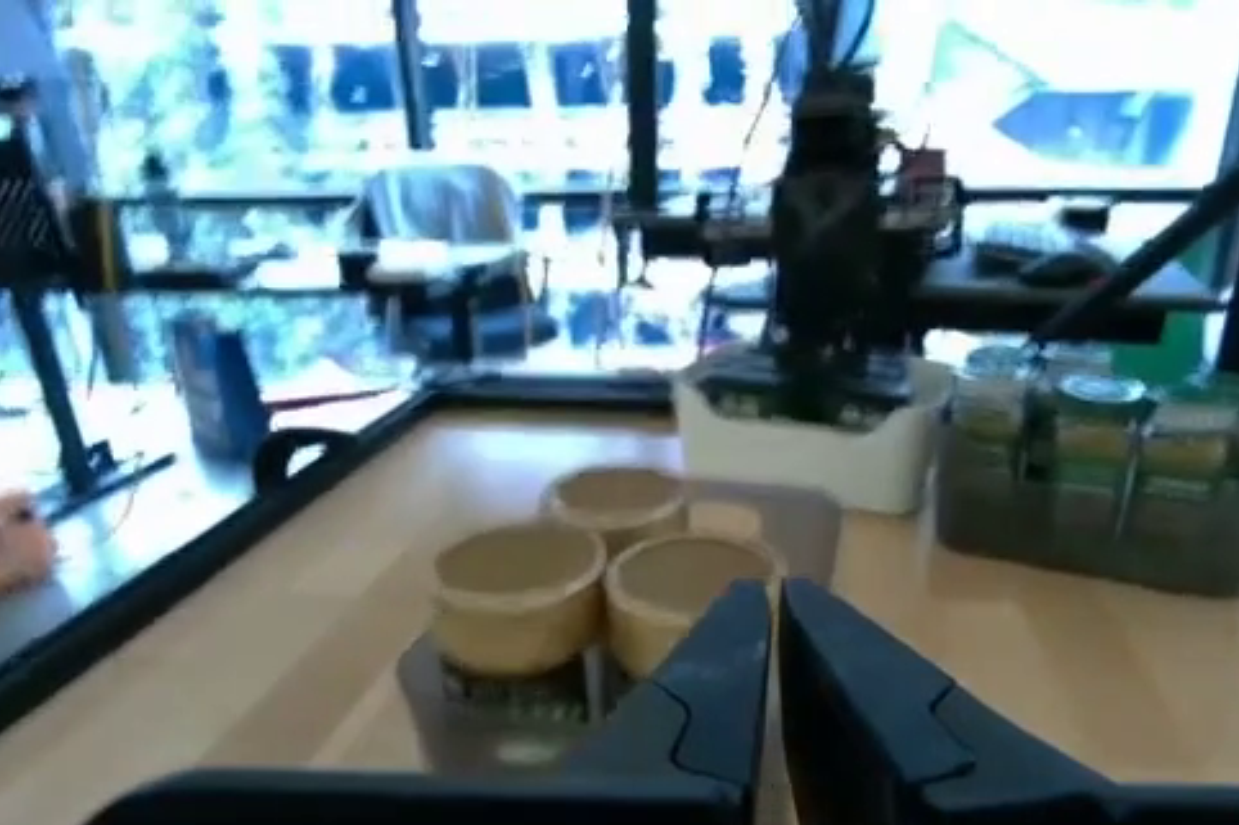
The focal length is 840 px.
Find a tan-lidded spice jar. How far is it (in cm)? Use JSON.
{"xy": [520, 574], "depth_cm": 27.5}
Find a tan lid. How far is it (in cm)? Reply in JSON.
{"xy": [669, 576], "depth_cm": 27.1}
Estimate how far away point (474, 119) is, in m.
2.735
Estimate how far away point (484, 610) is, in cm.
25.0
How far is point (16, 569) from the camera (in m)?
2.327
